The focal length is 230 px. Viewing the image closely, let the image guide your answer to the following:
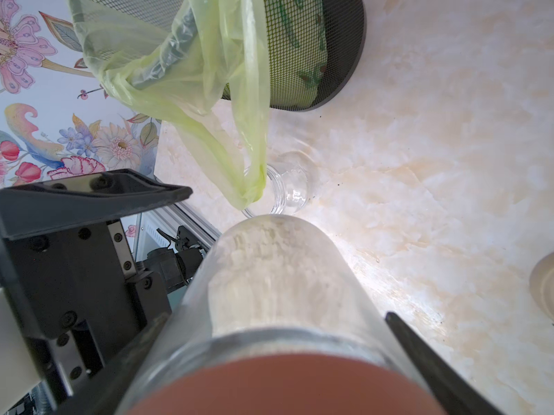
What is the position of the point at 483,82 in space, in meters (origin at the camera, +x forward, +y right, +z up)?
(0.257, 0.232, 0.130)

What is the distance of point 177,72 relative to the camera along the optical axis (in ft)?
0.50

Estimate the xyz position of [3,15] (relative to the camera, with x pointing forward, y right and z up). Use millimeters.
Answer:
(381, -470, 307)

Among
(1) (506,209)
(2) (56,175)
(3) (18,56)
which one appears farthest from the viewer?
(2) (56,175)

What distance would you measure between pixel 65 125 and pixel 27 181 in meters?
0.14

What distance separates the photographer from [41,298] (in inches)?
4.30

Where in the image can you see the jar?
[292, 287]

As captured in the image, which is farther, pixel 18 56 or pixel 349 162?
pixel 18 56

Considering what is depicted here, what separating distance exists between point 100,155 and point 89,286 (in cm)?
61.0

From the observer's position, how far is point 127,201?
0.10 meters

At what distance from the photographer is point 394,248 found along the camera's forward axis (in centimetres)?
33.5

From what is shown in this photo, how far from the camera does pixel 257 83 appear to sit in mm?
131

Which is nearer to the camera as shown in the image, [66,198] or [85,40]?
[66,198]

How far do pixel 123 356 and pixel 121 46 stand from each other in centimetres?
26.3

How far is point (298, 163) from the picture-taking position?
401mm

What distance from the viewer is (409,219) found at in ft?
1.05

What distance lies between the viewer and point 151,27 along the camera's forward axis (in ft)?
0.81

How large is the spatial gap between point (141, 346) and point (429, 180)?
13.22 inches
